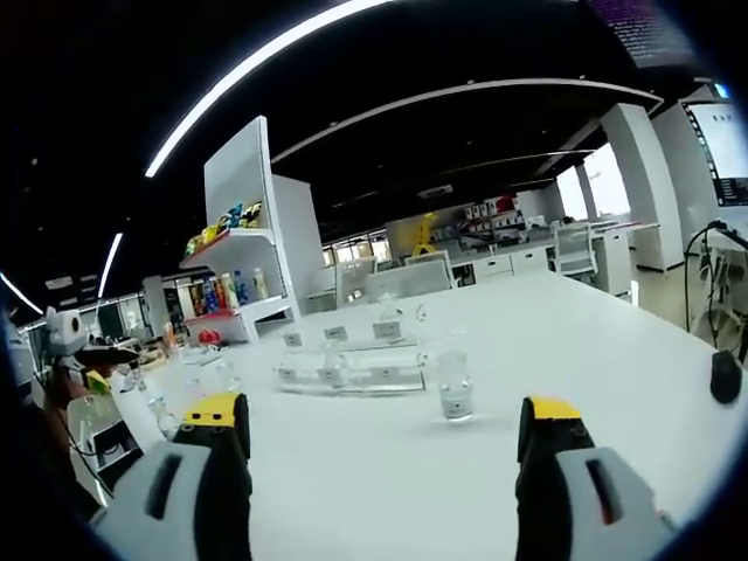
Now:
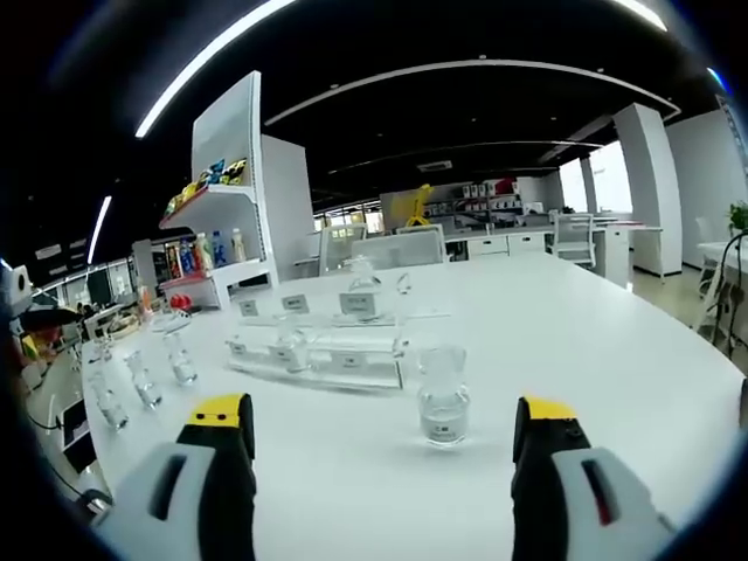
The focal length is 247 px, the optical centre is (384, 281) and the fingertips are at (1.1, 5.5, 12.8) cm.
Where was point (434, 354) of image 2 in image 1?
[443, 356]
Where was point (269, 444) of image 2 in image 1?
[317, 445]
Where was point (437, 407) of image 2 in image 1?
[451, 394]
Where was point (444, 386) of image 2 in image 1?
[453, 378]
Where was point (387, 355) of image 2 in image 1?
[413, 367]
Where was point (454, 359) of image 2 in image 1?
[458, 358]
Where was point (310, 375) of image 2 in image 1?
[352, 388]
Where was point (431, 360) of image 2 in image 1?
[442, 361]
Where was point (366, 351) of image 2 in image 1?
[397, 365]
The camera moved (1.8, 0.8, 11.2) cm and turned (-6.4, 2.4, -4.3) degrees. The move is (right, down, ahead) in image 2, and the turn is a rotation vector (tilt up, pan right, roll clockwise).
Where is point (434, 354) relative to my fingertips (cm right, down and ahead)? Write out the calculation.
In image 1: (443, 356)
Lens distortion: too large to triangulate
Depth by eye ≈ 17.9 cm
Right of the camera ≈ 3.8 cm
Down from the camera ≈ 5.5 cm
From the fingertips = (right, down, depth) − fingertips = (3.8, 5.5, 17.9) − (1.1, 5.5, 12.8) = (2.7, 0.0, 5.1) cm
Between the fingers? no
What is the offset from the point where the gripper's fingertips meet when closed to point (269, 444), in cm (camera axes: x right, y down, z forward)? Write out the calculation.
In image 1: (317, 445)
Lens distortion: too large to triangulate
Depth by eye ≈ 19.7 cm
Right of the camera ≈ -12.1 cm
Down from the camera ≈ 17.1 cm
From the fingertips = (right, down, depth) − fingertips = (-12.1, 17.1, 19.7) − (1.1, 5.5, 12.8) = (-13.2, 11.6, 6.9) cm
Between the fingers? no
